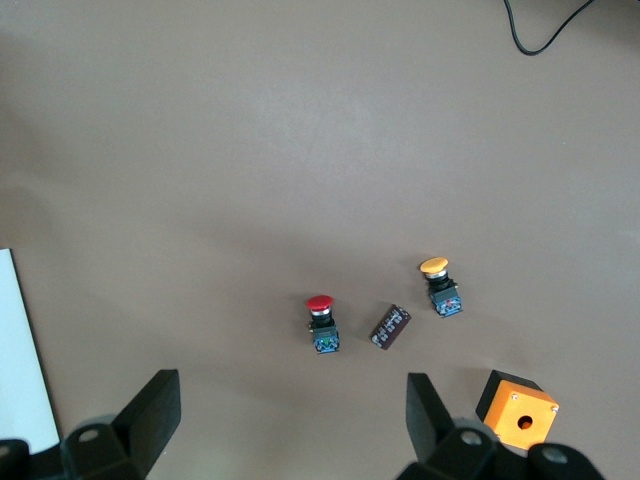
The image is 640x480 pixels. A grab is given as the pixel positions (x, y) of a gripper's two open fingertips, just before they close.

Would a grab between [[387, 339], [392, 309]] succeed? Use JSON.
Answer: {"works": false, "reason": "too_narrow"}

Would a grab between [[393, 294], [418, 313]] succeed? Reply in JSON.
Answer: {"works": false, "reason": "slips"}

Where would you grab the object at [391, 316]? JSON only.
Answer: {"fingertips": [[377, 315], [403, 333]]}

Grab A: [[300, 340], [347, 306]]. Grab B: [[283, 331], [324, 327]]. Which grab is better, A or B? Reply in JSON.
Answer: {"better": "A", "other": "finger_hits_object"}

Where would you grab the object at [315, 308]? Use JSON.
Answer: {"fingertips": [[303, 325], [342, 318]]}

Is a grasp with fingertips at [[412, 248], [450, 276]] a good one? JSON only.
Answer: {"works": false, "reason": "finger_hits_object"}

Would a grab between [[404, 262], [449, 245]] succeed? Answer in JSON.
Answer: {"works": false, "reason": "slips"}

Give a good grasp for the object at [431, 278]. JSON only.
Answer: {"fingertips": [[420, 291], [458, 278]]}

